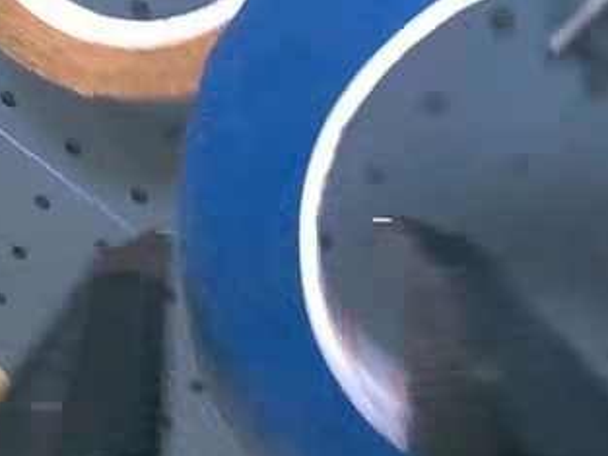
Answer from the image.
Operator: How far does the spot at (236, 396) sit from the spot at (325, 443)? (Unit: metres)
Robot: 0.014 metres
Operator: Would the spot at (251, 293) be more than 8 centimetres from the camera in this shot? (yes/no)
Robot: yes
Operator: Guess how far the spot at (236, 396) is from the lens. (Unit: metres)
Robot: 0.112 metres
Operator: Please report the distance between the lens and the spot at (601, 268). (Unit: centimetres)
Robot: 18.9 centimetres
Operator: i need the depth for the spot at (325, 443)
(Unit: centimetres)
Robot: 11.2 centimetres
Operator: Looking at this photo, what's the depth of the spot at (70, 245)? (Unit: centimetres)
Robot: 23.0 centimetres
